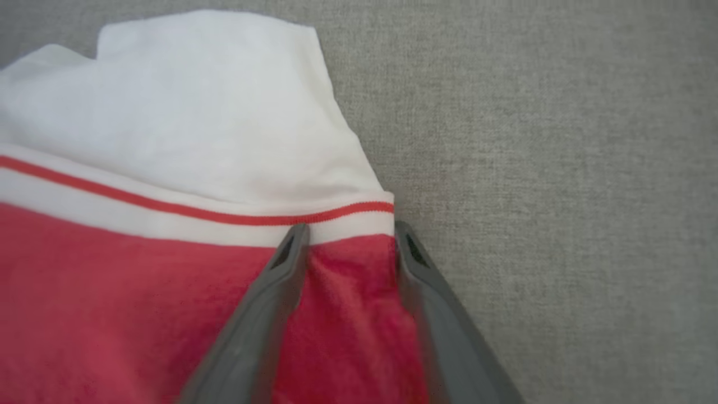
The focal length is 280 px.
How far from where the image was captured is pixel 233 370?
6.1 cm
